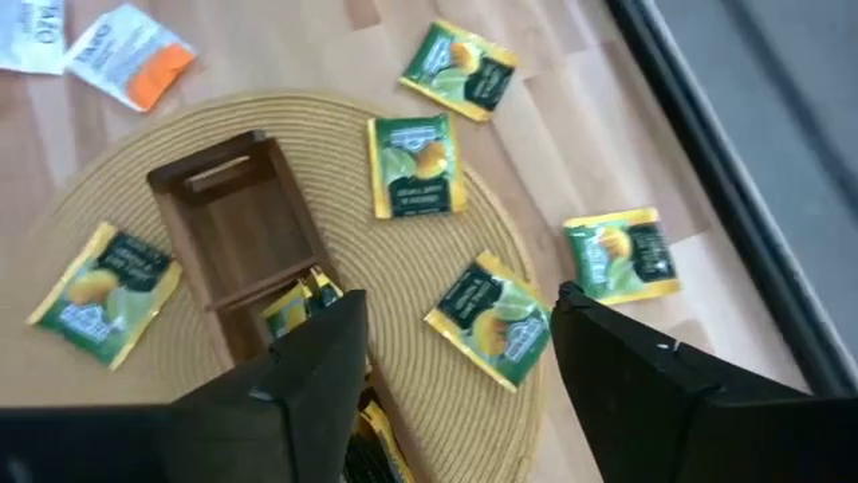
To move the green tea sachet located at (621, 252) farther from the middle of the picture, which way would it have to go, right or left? right
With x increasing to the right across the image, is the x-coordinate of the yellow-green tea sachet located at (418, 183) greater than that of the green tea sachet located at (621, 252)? no
